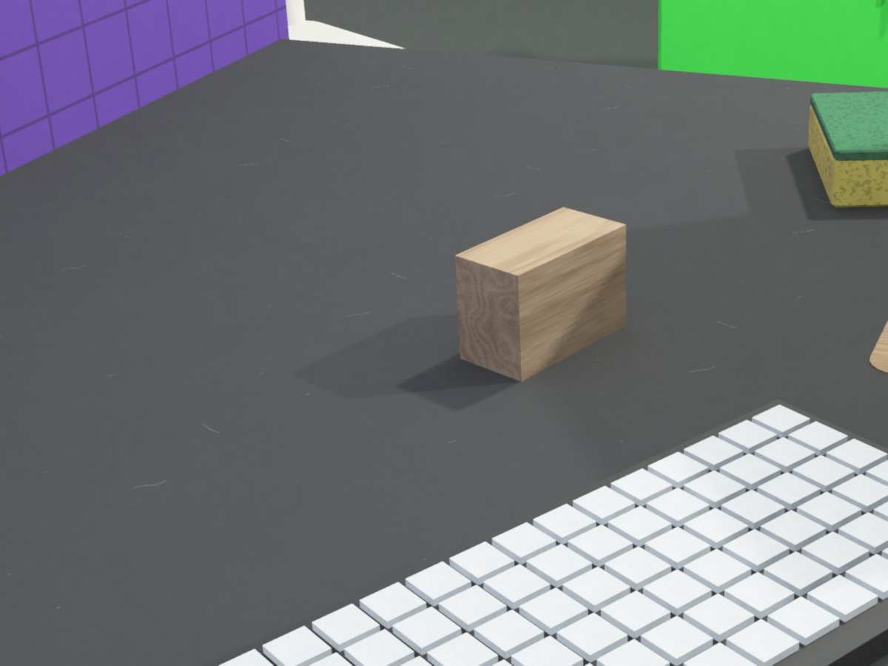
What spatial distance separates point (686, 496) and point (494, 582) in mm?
87

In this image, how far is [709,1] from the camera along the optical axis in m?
2.703

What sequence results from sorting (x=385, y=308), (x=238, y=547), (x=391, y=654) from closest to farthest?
(x=391, y=654) → (x=238, y=547) → (x=385, y=308)

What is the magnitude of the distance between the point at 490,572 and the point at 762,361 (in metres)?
0.224

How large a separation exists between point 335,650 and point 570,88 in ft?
2.195

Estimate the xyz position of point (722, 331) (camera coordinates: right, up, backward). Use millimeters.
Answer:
(131, 1, -747)

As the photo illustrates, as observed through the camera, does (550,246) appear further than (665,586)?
Yes

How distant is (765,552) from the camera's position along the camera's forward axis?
21.55 inches

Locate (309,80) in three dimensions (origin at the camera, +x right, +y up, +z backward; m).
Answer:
(-0.098, 0.185, -1.164)

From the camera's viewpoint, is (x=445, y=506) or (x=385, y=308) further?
(x=385, y=308)

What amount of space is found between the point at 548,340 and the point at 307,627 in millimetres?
231

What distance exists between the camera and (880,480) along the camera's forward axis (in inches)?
23.15

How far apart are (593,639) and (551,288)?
0.762ft

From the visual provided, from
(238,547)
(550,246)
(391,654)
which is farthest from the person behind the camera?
(550,246)

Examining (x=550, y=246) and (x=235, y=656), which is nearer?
(x=235, y=656)

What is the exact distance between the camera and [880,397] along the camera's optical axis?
68.0cm

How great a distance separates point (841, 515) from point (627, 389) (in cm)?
15.1

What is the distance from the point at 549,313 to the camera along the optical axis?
2.334 ft

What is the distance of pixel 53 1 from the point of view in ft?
3.361

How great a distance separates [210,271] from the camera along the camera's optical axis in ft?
2.767

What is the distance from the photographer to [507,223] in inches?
34.87

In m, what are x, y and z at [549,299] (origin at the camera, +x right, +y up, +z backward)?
(0.047, 0.015, -0.709)

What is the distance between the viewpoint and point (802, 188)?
912mm
